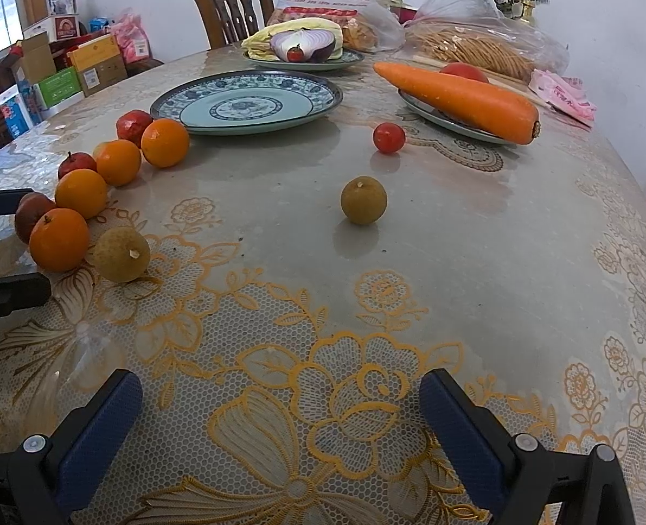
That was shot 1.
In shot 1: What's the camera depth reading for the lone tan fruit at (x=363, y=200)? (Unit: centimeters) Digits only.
16.5
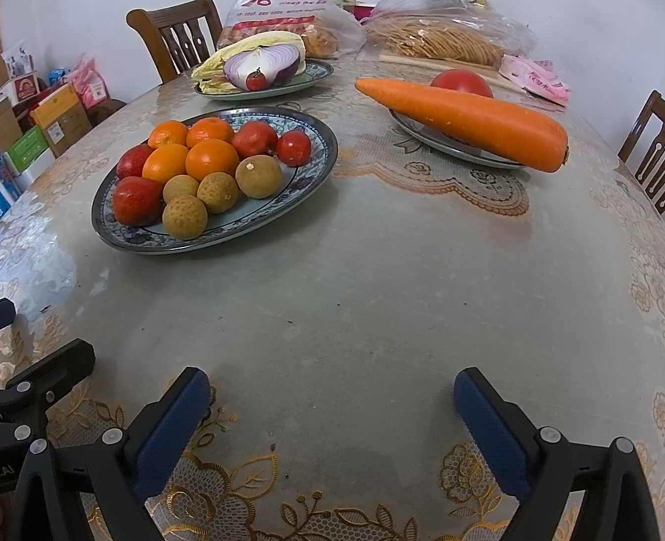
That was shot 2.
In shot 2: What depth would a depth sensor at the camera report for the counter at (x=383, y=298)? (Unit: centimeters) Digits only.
14.0
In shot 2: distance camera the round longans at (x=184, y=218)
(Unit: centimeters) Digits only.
14.0
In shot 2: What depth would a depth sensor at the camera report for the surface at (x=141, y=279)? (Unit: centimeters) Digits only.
14.6
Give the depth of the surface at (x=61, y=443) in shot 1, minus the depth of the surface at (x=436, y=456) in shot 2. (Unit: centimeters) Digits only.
-4.3
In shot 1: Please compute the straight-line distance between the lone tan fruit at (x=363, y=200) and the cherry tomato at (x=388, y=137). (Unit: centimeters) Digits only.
9.0
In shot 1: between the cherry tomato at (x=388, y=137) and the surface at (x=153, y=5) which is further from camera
surface at (x=153, y=5)
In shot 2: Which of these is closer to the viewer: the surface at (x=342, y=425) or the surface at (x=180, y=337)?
surface at (x=342, y=425)
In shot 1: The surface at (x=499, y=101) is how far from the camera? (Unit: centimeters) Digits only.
22.9
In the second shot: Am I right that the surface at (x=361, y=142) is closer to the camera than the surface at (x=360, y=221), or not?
nope
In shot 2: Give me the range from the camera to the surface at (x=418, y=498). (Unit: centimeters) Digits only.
8.5
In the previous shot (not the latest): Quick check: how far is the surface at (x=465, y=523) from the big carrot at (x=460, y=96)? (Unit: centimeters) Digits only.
29.7
